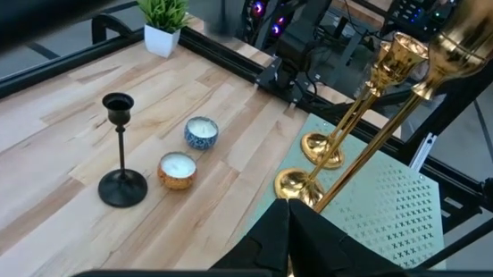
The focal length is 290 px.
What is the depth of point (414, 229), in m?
0.393
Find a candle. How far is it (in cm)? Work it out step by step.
Position in the image: (176, 166)
Opposite edges: (158, 170), (196, 170)
Size in the image = 196 - 158 = 38 px
Physical size ≈ 6.0 cm
Distance from the camera = focal length × physical size / size in the image = 290 × 6.0 / 38 = 45.8 cm
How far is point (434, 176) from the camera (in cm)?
75.1
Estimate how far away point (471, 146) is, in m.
3.204
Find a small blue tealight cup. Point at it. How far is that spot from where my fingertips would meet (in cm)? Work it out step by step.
Where the fingertips would meet: at (289, 214), depth ≈ 11.0 cm
Small blue tealight cup: at (202, 130), depth ≈ 56.0 cm
Forward = object depth - fingertip depth = 56.0 - 11.0 = 45.0 cm
Right of the fingertips ≈ -12.7 cm
Down from the fingertips ≈ -8.4 cm
Straight-line distance = √(forward² + right² + down²) = √(45.0² + (-12.7)² + (-8.4)²) = 47.5 cm
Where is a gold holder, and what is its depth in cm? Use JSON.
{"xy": [488, 21], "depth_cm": 10.6}
